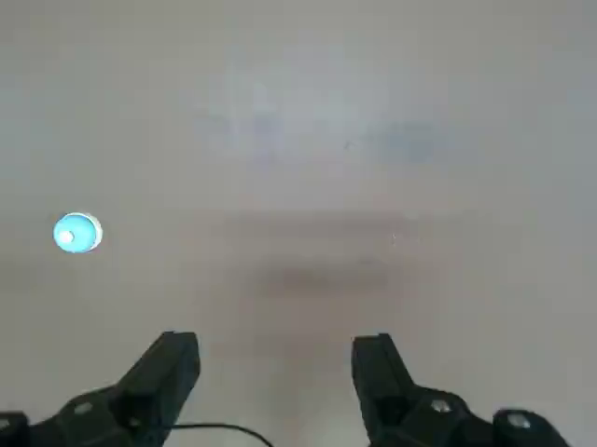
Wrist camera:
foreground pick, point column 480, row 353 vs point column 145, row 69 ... Point column 145, row 69
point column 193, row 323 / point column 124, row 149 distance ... 29.6 centimeters
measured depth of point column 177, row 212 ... 55.9 centimeters
